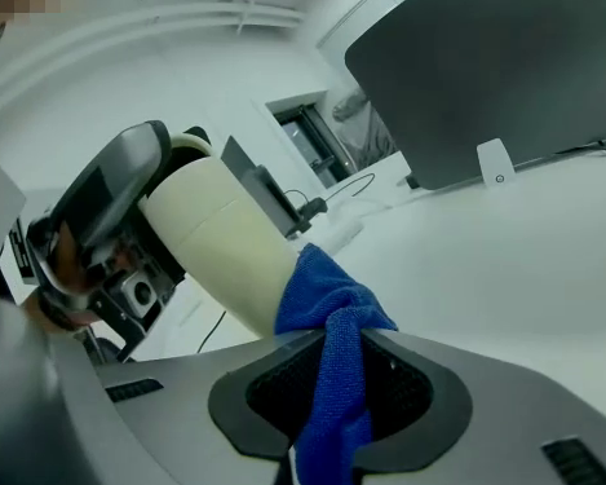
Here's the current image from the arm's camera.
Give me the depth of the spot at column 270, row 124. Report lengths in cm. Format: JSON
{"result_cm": 175.6}
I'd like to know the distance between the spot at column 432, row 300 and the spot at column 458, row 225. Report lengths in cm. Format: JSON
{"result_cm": 10.7}
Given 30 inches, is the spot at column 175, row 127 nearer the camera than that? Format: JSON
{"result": false}
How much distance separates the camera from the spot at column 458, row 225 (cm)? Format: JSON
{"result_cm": 18.0}
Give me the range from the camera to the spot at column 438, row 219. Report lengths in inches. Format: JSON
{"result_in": 8.5}
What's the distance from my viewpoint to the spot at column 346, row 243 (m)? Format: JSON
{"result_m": 0.353}
